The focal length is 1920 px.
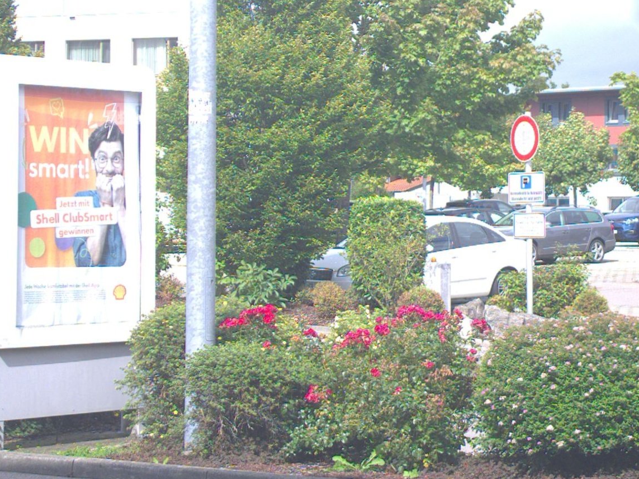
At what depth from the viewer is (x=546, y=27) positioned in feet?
106

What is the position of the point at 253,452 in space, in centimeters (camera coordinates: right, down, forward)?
(-40, 129, 1169)

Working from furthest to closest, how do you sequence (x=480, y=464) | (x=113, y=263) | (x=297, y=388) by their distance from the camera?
(x=113, y=263) > (x=297, y=388) > (x=480, y=464)

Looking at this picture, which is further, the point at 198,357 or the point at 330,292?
the point at 330,292

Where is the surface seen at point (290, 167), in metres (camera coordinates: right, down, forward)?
(-0.40, -0.98, 26.29)

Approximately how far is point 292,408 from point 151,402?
2.23 m

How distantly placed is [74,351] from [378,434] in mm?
3110

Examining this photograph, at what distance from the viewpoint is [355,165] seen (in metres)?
27.0

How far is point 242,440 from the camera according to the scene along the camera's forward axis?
11724mm

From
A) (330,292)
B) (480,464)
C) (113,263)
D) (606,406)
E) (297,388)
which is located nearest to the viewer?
(606,406)

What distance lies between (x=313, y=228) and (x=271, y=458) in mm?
15183

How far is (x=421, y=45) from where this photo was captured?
1203 inches

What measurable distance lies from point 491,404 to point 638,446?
93cm

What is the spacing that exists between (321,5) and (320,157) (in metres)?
2.20

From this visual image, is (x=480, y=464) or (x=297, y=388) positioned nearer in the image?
(x=480, y=464)

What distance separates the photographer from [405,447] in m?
11.0

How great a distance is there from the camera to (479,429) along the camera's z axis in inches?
430

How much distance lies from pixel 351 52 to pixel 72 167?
14048 mm

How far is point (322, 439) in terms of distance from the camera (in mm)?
11608

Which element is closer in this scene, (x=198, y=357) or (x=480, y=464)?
(x=480, y=464)

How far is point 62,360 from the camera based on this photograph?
13.4 m

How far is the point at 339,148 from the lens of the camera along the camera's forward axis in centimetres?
2649

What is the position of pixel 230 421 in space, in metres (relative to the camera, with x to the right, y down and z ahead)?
(-0.54, 1.11, 11.75)
